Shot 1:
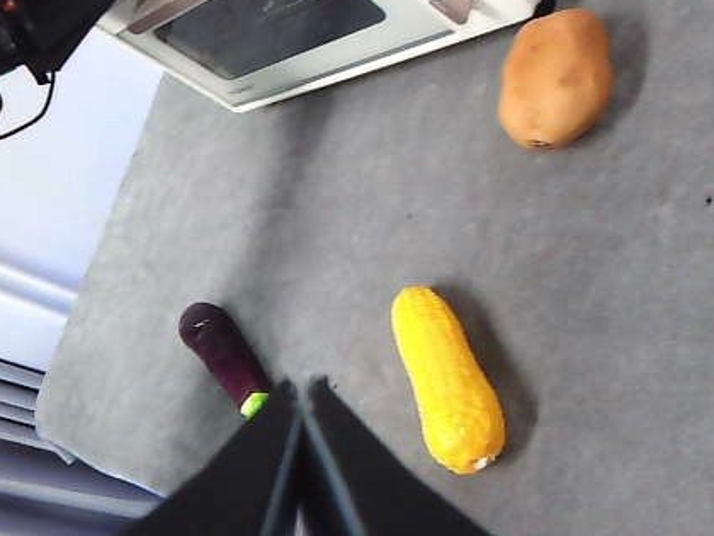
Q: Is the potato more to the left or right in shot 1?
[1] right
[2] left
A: 1
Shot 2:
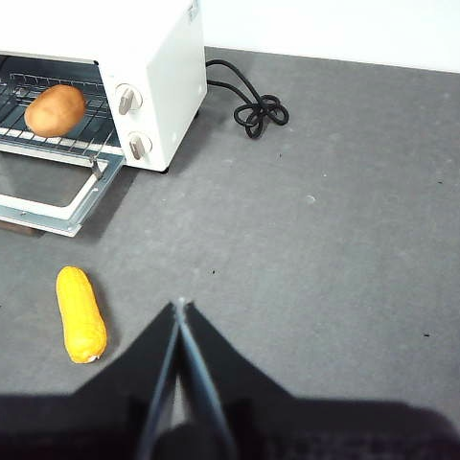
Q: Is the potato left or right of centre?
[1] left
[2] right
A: 1
